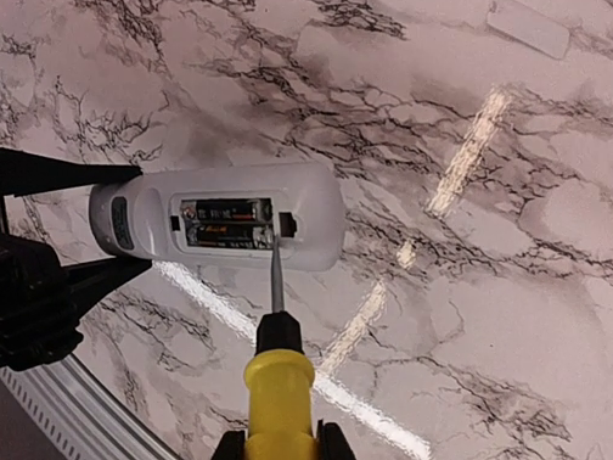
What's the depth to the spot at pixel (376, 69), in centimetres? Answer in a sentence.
In this image, the depth of the spot at pixel (376, 69) is roughly 27.5 centimetres.
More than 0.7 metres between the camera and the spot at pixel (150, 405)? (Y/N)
N
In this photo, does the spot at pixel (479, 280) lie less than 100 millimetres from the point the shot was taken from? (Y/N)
N
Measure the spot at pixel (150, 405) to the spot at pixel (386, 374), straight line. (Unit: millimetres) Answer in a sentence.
Measured in 3D, the distance from the spot at pixel (150, 405) to the spot at pixel (386, 374) is 207 millimetres.
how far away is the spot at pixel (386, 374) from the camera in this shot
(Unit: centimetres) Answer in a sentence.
Looking through the camera, the spot at pixel (386, 374) is about 27.4 centimetres away.
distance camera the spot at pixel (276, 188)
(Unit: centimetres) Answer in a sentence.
The camera sees the spot at pixel (276, 188) at a depth of 16.5 centimetres.
